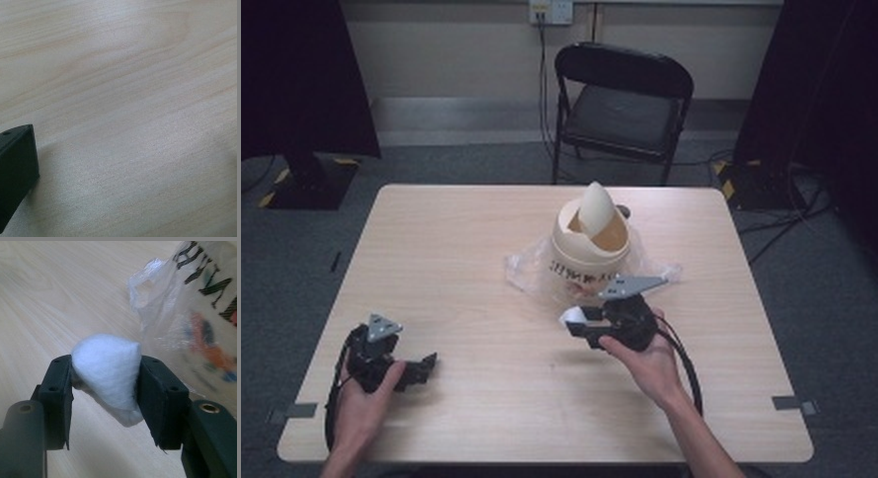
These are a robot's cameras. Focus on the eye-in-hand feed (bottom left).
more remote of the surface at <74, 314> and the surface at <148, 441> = The surface at <74, 314>
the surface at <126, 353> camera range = 0.094 m
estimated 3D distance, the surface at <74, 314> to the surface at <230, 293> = 0.185 m
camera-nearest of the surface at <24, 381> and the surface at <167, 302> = The surface at <167, 302>
